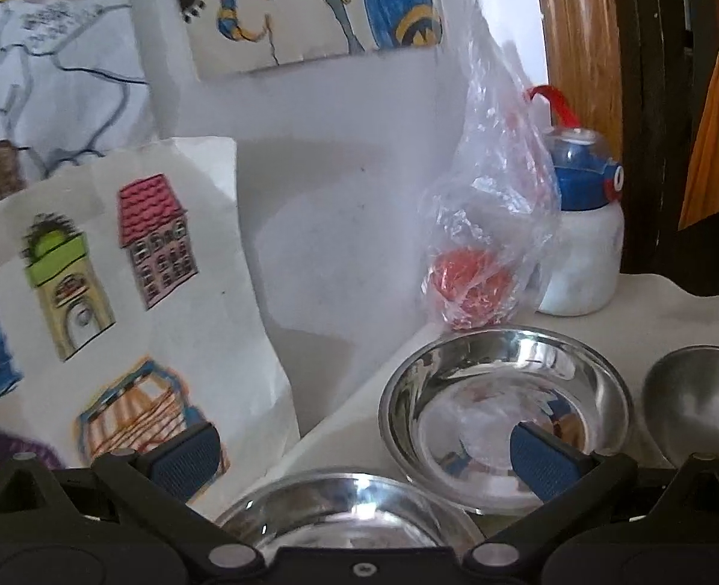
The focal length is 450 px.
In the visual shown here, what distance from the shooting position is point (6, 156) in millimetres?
141

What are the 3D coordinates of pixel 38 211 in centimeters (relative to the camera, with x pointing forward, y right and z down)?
(15.8, -14.0, -3.8)

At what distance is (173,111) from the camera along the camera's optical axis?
199mm

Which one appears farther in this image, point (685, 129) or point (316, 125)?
point (685, 129)

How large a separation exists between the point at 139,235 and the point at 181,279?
0.035 m

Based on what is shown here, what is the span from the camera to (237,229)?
246 millimetres

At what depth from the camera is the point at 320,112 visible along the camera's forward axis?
0.275 m

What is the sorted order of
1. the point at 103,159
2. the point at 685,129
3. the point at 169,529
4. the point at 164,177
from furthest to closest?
the point at 685,129
the point at 164,177
the point at 103,159
the point at 169,529

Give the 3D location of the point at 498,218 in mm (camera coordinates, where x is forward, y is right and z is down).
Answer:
(319, 102, -55)

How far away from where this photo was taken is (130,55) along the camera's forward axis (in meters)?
0.173

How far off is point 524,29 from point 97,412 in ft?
1.601

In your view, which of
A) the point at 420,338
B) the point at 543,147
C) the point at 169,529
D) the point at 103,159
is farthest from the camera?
the point at 420,338

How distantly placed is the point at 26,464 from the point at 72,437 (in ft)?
0.463

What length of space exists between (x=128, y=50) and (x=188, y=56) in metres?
0.034

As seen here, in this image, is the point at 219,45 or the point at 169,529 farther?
the point at 219,45

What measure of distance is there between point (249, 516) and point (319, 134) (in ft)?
0.777

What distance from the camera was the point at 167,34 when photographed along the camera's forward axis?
0.183 m

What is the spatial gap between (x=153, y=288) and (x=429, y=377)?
19.6 centimetres

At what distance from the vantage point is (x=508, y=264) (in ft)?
1.086

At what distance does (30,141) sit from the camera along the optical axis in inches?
5.81

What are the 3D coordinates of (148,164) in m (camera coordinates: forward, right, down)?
(0.194, -0.101, -0.062)

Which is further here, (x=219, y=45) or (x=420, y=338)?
(x=420, y=338)

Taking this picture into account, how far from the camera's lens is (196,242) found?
0.229m
